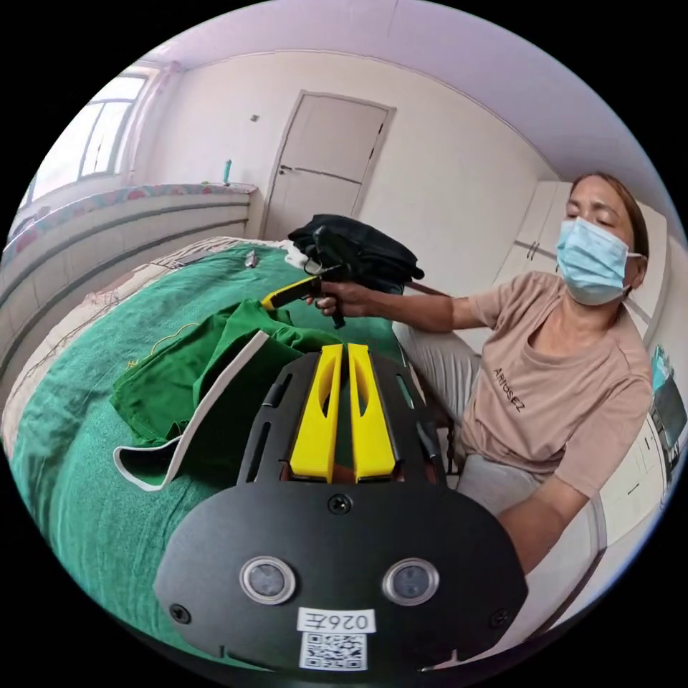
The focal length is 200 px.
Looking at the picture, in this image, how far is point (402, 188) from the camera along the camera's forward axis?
2076 millimetres

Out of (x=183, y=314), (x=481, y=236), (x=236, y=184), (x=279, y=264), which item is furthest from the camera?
(x=481, y=236)

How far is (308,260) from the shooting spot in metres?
0.840

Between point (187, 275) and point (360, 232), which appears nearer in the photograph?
point (187, 275)

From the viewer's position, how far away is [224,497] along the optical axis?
44 mm

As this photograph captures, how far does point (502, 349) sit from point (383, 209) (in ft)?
8.620

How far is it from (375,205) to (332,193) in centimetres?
59.7

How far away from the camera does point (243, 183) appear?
1919 mm

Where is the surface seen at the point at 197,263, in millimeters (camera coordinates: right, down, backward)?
(-611, -353, -647)

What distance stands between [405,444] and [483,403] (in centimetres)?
56.1

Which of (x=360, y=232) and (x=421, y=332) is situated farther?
(x=360, y=232)

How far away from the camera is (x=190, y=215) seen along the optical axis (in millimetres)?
1283

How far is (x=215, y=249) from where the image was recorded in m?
0.837

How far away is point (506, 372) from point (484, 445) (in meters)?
0.220

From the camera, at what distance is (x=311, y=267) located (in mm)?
859

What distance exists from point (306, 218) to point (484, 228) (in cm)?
257.3

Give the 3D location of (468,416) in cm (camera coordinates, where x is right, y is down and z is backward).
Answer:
(37.7, 20.7, -54.1)

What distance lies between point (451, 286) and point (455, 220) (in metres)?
1.030

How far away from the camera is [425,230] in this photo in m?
2.406

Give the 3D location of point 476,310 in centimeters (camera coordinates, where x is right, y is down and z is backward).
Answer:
(37.1, -11.2, -50.5)

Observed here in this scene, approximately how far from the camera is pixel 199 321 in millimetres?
430

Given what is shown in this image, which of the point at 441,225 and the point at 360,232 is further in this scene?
the point at 441,225

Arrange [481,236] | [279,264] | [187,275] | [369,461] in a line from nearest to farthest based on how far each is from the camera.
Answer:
[369,461], [187,275], [279,264], [481,236]
